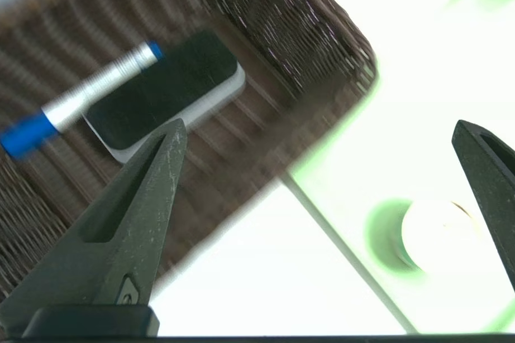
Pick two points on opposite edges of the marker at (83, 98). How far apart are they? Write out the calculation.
True size ≈ 14.6 cm
Edges: (4, 149), (160, 50)
Apparent size = √((160 − 4)² + (149 − 50)²) = 185 px
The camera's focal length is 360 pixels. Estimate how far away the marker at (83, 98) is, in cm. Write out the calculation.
Distance from the camera = focal length × true size / apparent size = 360 × 14.6 / 185 = 28.4 cm
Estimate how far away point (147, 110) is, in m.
0.284
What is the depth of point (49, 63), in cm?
27.3
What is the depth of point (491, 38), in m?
0.395
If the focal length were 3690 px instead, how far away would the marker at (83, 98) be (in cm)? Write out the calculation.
Distance from the camera = focal length × true size / apparent size = 3690 × 14.6 / 185 = 291.2 cm
